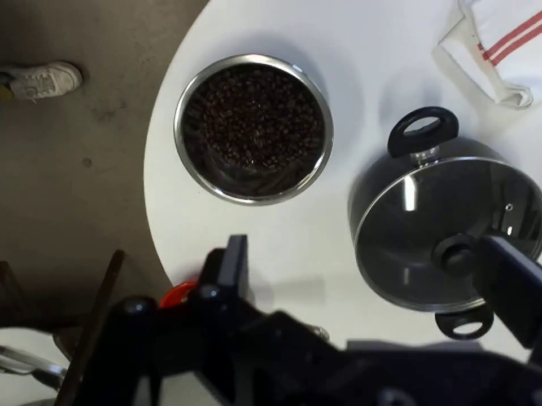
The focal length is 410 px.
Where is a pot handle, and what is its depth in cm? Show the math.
Position in the image: (420, 140)
Edges: (388, 140), (457, 119)
Apparent span = √((457 - 388)² + (140 - 119)²) = 72 px
Actual span ≈ 8.1 cm
Depth = focal length × actual span / apparent span = 410 × 8.1 / 72 = 46.1 cm
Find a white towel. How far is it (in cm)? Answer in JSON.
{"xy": [523, 44], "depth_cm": 53.4}
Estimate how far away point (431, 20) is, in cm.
52.3
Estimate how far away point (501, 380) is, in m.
0.087
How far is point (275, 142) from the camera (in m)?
0.593
